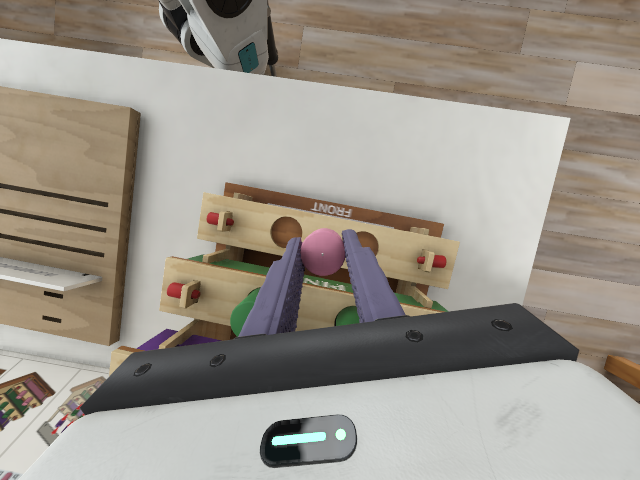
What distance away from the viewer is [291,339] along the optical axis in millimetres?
74

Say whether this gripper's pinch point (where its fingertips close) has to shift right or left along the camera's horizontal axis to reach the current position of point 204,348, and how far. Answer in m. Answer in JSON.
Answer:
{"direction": "left", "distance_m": 0.041}

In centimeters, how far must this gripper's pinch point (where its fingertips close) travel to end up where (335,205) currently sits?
13.3

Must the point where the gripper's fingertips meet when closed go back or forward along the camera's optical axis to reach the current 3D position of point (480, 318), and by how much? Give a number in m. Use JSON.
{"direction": "back", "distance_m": 0.139}

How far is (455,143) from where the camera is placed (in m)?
0.329

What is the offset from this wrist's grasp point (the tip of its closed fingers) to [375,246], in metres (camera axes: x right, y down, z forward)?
(0.062, 0.002, 0.067)

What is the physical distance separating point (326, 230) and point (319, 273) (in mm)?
34

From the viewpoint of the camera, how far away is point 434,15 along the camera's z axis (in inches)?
40.85

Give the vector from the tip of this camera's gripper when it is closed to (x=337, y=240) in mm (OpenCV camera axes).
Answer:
(10, -5, -26)

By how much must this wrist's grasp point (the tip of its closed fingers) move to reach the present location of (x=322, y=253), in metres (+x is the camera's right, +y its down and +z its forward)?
(-0.001, 0.005, -0.028)

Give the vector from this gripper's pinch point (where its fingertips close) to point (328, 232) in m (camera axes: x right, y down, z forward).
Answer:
(0.004, -0.011, -0.026)

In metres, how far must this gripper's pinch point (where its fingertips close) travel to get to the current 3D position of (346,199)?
0.155

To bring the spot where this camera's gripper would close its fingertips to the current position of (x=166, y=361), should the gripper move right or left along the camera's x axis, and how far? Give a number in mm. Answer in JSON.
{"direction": "left", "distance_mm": 51}

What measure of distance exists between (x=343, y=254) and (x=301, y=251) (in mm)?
33

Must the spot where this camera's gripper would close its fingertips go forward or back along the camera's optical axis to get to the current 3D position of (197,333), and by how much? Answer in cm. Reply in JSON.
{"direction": "forward", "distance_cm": 4.2}

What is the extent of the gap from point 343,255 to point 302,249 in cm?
3.2

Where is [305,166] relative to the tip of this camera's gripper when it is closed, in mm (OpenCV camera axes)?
(-24, -112, 135)

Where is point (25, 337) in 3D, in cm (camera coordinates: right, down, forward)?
(-49.3, 16.3, 39.6)

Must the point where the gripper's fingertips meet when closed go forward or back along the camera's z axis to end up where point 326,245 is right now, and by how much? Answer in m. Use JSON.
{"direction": "back", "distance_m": 0.027}

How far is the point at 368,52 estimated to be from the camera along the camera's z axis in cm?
106.7
